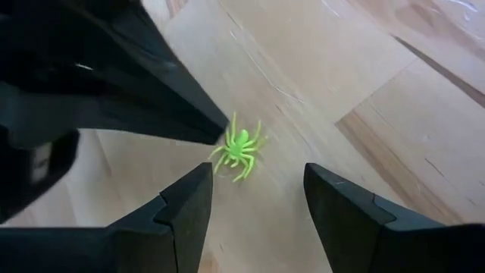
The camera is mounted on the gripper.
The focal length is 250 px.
what's the side-to-side gap from the fingers to the small yellow-green plastic spider at (239, 146) left: 1.1 centimetres
How much does the wrist need to advance for the fingertips to be even with the small yellow-green plastic spider at (239, 146)? ~2.3 centimetres
In the camera on the hand, the small yellow-green plastic spider at (239, 146) is how much up or down from the gripper center line? up: 0.5 centimetres
